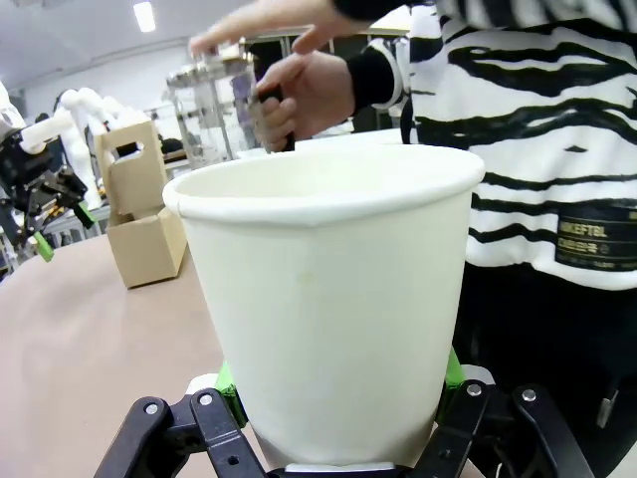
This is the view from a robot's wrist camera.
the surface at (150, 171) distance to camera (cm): 50.9
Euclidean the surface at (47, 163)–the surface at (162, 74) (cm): 603.9
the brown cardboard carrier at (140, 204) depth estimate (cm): 52.8
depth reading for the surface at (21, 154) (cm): 33.4
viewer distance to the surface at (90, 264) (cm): 59.6
